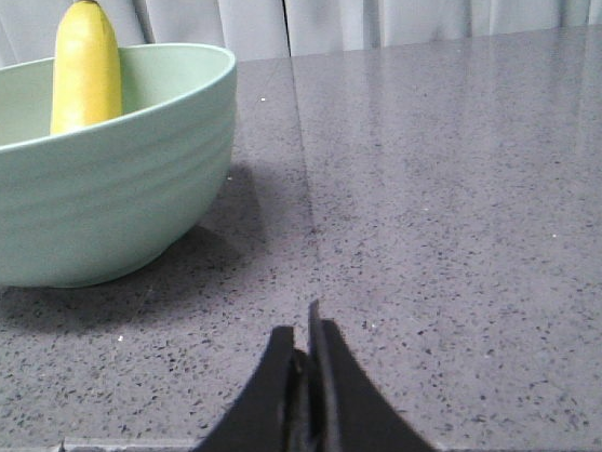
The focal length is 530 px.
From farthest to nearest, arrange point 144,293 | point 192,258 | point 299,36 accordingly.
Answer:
point 299,36 > point 192,258 > point 144,293

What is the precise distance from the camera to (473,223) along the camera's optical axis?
0.30 meters

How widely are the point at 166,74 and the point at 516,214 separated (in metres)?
0.24

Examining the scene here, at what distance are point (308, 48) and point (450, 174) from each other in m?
0.44

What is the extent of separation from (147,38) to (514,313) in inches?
26.91

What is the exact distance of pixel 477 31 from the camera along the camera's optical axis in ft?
2.32

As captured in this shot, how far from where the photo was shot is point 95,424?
0.21 m

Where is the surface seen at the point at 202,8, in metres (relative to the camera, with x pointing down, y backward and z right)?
(-0.300, -0.732, -0.135)

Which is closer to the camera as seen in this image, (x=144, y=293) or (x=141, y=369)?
(x=141, y=369)

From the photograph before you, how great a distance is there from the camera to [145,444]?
0.20m

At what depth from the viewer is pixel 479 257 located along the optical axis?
0.27m

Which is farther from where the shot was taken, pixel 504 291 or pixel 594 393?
pixel 504 291

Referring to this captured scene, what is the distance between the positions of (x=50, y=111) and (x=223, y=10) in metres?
0.42

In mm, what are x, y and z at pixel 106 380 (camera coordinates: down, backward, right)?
(66, -228, -83)

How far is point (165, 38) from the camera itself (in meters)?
0.75

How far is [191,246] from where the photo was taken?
1.040ft

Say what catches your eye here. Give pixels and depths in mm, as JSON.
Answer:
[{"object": "banana", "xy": [85, 67], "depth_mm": 328}, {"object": "green bowl", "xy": [83, 188], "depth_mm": 214}]

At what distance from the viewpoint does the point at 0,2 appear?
0.73 metres
